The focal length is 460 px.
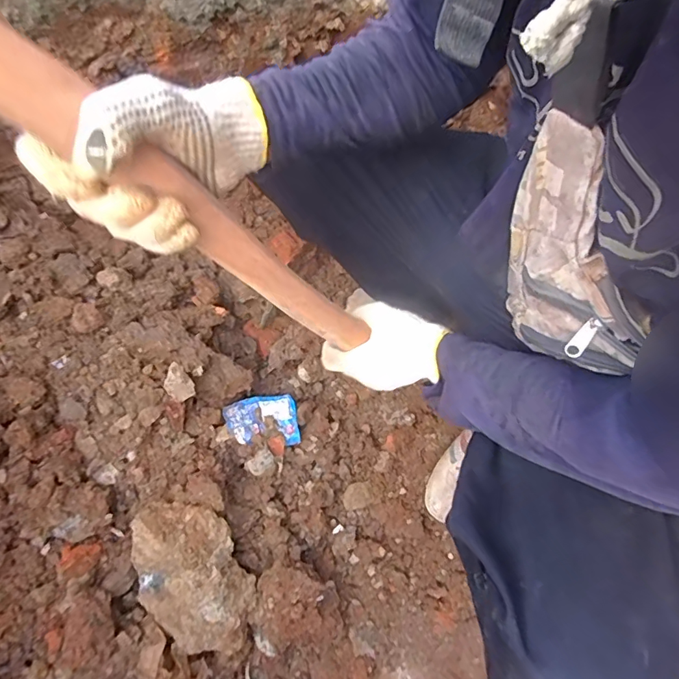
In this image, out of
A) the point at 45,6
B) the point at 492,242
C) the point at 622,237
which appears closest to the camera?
the point at 622,237

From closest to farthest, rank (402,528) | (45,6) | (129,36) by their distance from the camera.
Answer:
(45,6)
(129,36)
(402,528)

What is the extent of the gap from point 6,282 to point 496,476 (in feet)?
2.16

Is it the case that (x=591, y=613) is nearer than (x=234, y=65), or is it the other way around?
(x=591, y=613)

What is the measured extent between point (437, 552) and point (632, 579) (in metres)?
0.37

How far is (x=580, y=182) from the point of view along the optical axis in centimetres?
26.1

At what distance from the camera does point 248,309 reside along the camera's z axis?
72.3 centimetres

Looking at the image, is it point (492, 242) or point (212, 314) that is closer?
point (492, 242)

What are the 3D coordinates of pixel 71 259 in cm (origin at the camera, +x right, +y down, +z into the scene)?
(-37.3, -11.1, 64.5)

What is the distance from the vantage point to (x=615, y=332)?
12.33 inches

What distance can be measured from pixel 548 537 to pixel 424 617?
367 millimetres

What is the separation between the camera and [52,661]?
0.52m

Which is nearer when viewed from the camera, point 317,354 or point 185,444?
point 185,444

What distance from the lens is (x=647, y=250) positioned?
22.2 centimetres

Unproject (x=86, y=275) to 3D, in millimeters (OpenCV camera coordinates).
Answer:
(-345, -87, 633)

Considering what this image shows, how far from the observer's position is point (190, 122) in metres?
0.27

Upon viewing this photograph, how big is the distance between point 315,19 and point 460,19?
353mm

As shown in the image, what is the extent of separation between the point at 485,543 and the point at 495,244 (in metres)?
0.24

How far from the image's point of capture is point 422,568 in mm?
636

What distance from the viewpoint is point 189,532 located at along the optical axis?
20.75 inches

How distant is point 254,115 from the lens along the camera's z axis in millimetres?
320

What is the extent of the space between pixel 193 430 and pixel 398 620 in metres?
0.37

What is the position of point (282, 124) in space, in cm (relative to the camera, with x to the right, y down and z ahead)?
(-4.2, -15.9, 34.3)
